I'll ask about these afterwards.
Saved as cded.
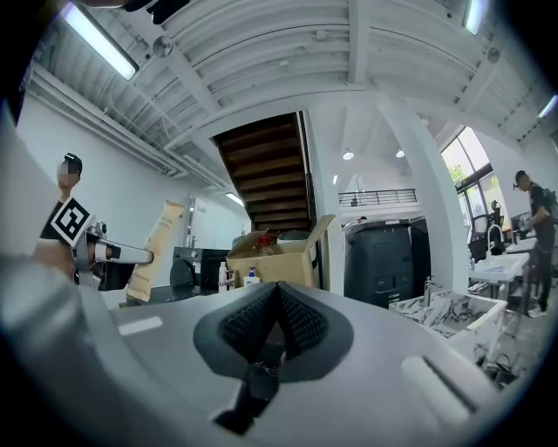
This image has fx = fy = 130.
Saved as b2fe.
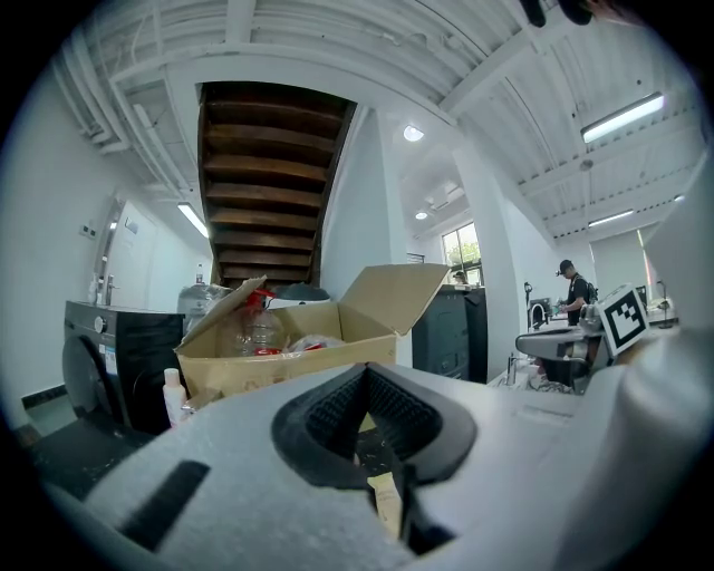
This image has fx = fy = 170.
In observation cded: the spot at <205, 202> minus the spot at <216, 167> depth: 0.59 meters
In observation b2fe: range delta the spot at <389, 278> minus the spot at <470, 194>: -0.51 meters
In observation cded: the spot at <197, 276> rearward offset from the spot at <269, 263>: 0.38 meters
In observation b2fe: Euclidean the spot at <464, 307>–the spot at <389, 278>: 0.80 meters
